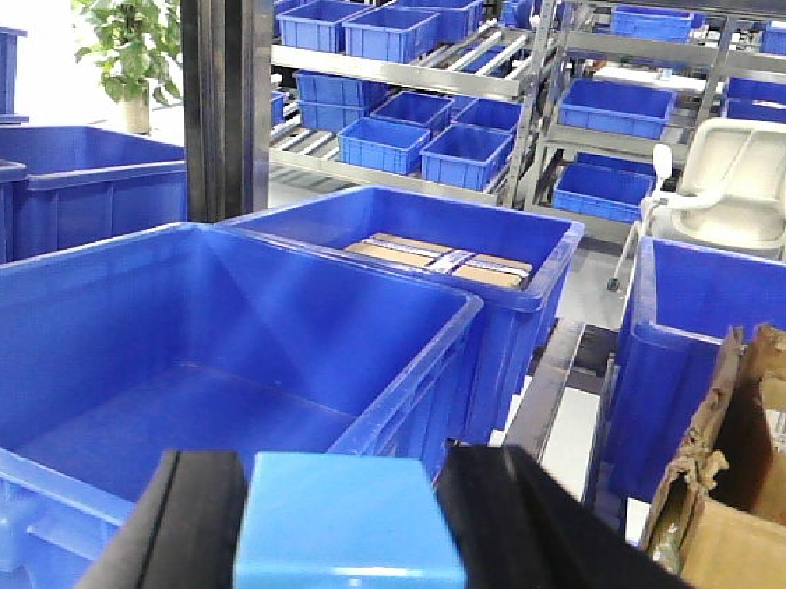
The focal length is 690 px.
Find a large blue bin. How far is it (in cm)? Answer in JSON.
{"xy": [76, 335], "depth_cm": 58.3}
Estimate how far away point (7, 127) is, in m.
1.098
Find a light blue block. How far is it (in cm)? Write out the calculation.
Location: (346, 552)
Edge pixels: (235, 561), (460, 561)
Size in the image = 460 - 235 = 225 px
Actual size: about 2.8 cm
Distance from the camera = focal length * actual size / size in the image = 690 * 2.8 / 225 = 8.6 cm
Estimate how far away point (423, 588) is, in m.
0.084
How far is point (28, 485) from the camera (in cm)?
28.6
